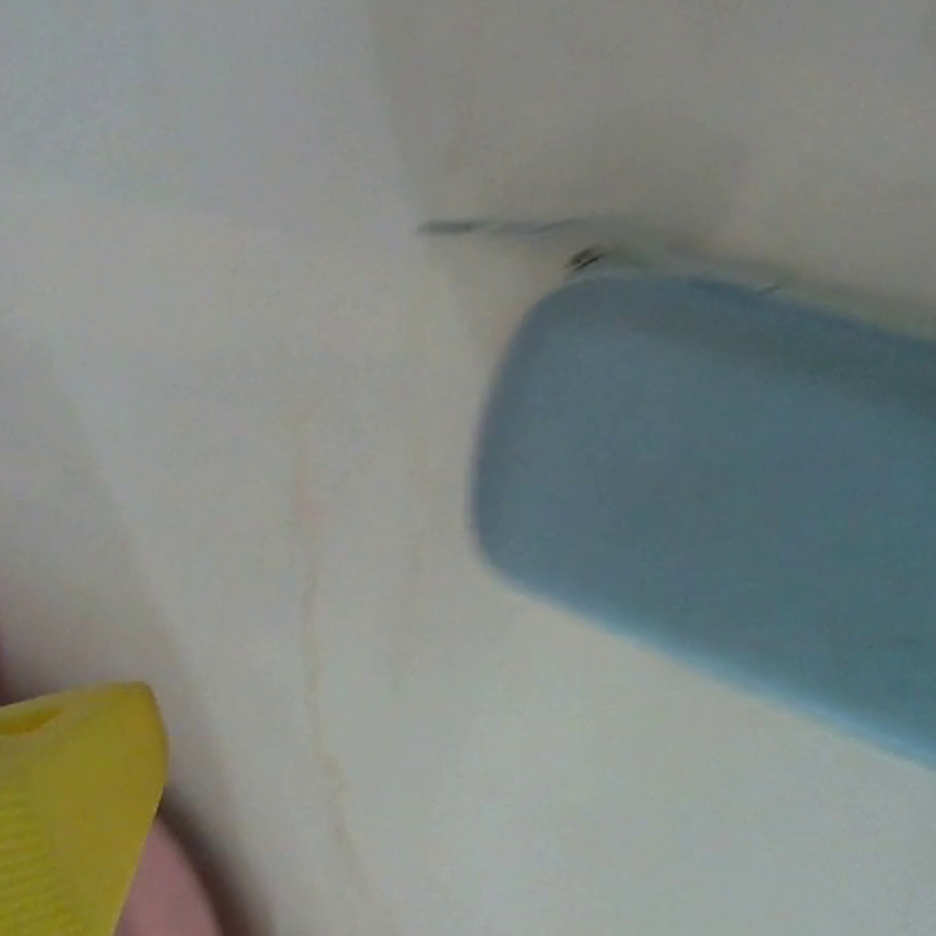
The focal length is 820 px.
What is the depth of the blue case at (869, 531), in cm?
16.1
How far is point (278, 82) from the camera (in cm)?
24.5
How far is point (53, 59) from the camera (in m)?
0.285
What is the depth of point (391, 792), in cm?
24.8
